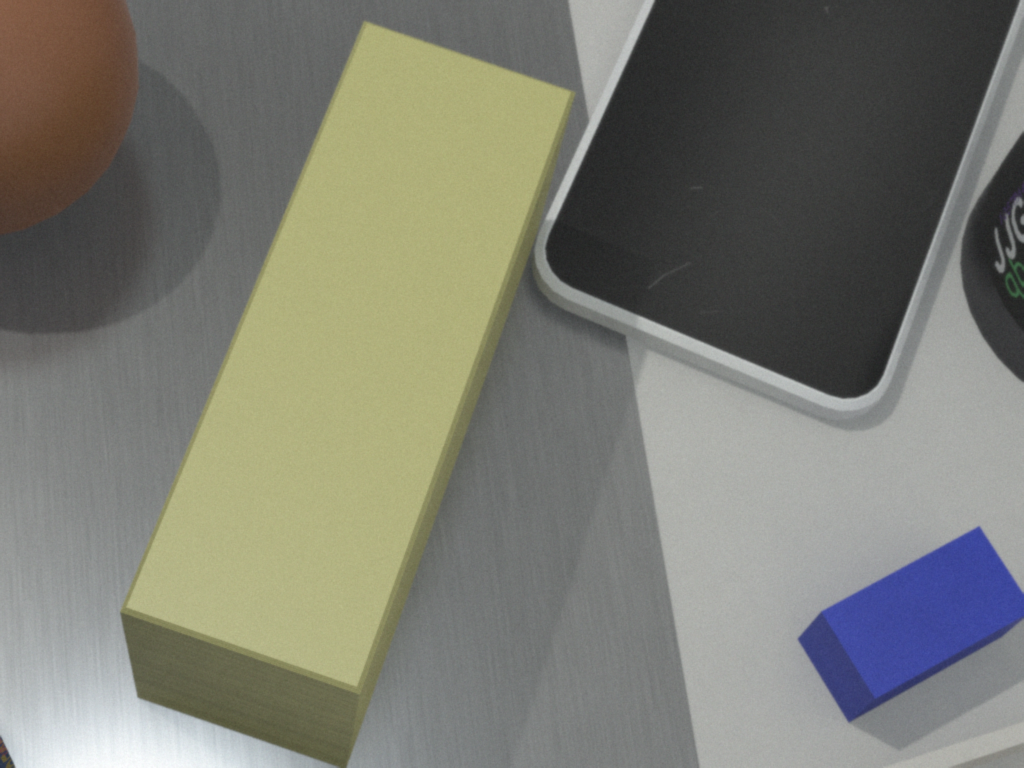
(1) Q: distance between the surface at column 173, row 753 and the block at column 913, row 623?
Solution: Close to 14.0 cm.
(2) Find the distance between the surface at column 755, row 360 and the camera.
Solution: It's roughly 43.0 cm from the lens.
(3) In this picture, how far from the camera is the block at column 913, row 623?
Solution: 40.2 cm, roughly.
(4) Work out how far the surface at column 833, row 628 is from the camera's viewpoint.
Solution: About 39.9 cm.
